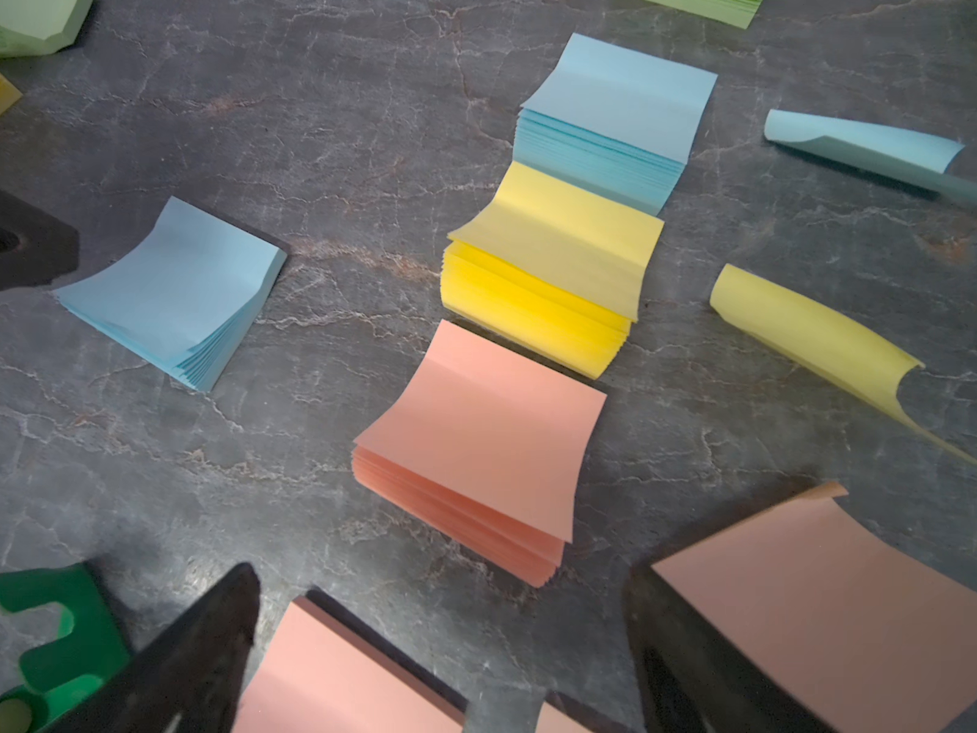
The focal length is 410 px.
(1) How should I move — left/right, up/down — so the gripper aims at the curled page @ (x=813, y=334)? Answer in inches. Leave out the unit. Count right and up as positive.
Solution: (+6.1, +0.8)
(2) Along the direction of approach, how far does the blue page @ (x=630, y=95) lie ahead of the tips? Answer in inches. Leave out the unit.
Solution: 6.8
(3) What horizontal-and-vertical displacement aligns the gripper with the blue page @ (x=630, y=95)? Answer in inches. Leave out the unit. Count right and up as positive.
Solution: (+3.7, +4.1)
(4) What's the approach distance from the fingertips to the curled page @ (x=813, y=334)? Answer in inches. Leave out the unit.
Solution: 3.7
